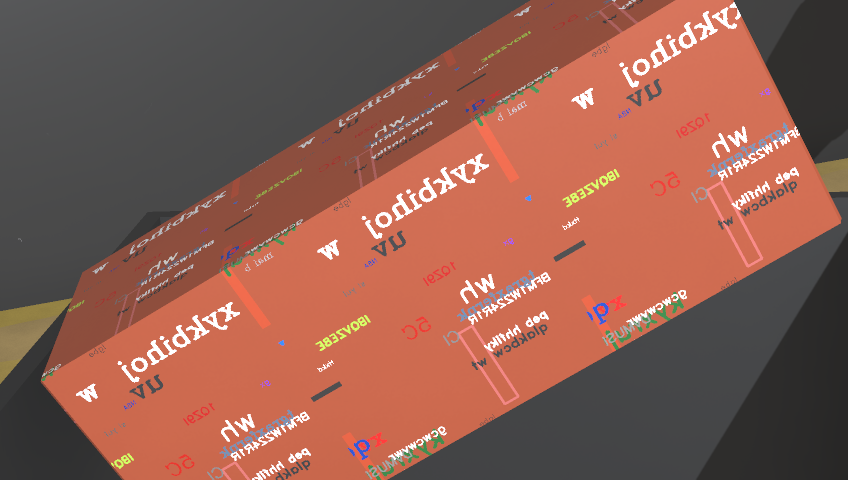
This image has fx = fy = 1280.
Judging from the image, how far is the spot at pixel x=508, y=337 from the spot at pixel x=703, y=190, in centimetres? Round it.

6 cm.

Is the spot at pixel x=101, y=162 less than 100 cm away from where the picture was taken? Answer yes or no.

Yes.

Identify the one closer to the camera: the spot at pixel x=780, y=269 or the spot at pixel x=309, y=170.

The spot at pixel x=309, y=170.

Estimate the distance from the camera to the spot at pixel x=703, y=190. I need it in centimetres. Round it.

32 cm.

